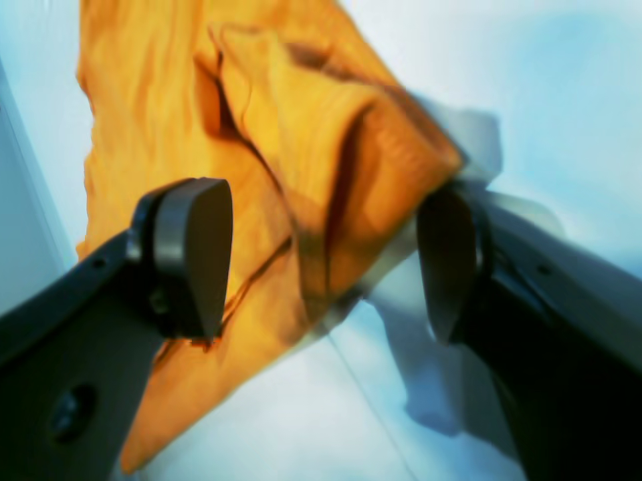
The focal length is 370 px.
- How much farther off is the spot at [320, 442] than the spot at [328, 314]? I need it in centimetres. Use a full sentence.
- From the camera, the spot at [320, 442] is more distant than the spot at [328, 314] by 2.2 centimeters.
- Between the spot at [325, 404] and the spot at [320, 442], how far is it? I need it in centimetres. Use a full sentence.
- The vector from the spot at [320, 442] to the spot at [325, 404] has a length of 2.2 centimeters.
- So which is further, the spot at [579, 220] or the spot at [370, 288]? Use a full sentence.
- Measured from the camera, the farther of the spot at [579, 220] and the spot at [370, 288] is the spot at [370, 288].
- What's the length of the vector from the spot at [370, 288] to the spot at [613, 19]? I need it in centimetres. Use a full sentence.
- A string stretched from the spot at [370, 288] to the spot at [613, 19] would measure 8.2 centimeters.
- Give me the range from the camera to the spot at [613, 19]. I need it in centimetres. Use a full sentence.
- The z-distance from the camera to the spot at [613, 19] is 6.5 centimeters.
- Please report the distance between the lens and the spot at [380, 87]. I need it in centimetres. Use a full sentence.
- The spot at [380, 87] sits 9.3 centimeters from the camera.
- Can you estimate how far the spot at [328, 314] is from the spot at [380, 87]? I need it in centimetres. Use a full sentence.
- A string stretched from the spot at [380, 87] to the spot at [328, 314] would measure 8.1 centimeters.
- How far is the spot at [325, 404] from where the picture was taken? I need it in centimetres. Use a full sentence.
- The camera is separated from the spot at [325, 404] by 15.0 centimeters.
